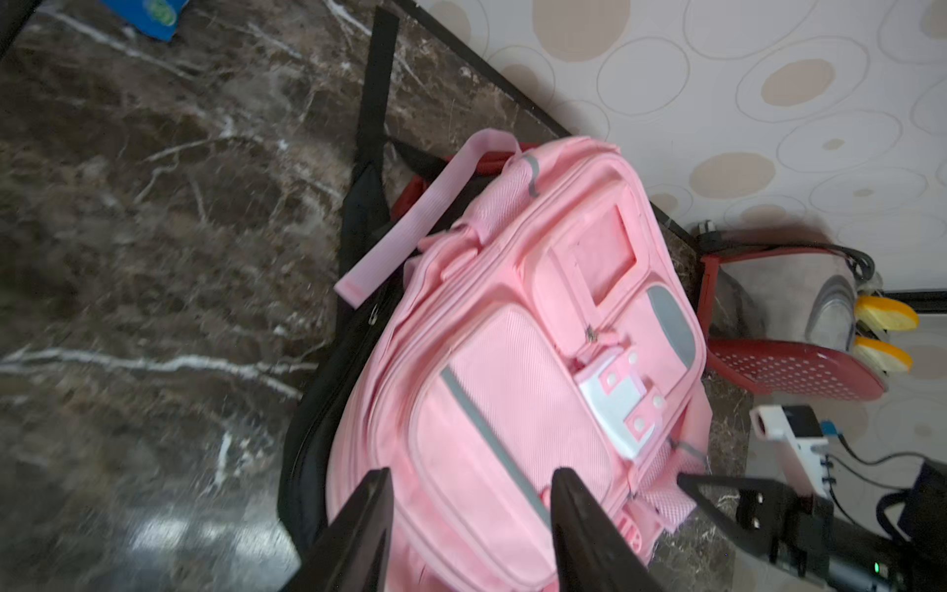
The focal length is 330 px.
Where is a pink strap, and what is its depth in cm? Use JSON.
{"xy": [396, 245], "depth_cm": 28.8}
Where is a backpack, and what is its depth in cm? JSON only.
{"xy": [534, 366], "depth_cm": 28.4}
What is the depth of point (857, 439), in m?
0.618
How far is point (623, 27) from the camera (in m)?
0.372
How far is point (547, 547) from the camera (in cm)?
28.4
